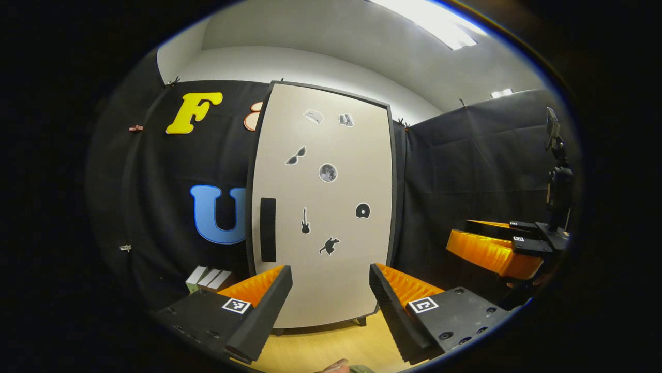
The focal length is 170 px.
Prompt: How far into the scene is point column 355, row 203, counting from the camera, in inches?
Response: Approx. 17.3 inches.

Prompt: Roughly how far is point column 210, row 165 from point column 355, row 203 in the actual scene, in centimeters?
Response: Approx. 74.0 centimeters.

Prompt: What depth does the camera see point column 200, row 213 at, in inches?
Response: Approx. 25.0 inches.

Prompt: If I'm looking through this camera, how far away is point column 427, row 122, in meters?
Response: Approx. 1.139 meters.

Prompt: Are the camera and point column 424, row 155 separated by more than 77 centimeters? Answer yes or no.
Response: Yes.

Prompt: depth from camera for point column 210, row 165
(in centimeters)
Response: Approx. 67.8 centimeters.

